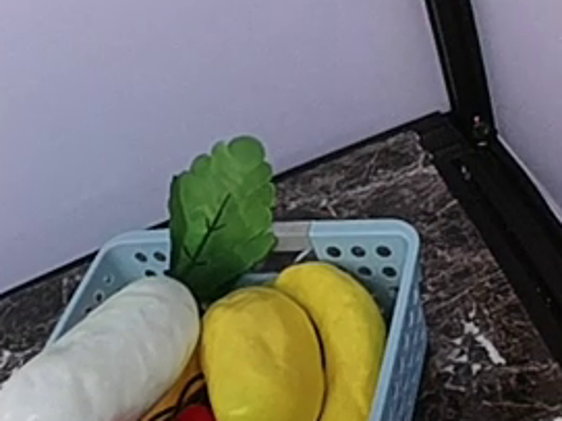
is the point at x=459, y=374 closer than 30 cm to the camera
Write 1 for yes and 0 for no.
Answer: 0
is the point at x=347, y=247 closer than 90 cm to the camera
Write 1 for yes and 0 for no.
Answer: 1
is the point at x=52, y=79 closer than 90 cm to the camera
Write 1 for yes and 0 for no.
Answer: 1
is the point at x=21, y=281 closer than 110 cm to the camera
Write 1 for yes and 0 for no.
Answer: 1
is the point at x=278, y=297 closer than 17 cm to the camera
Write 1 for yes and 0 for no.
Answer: 0
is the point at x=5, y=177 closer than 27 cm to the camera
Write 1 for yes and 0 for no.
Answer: 0
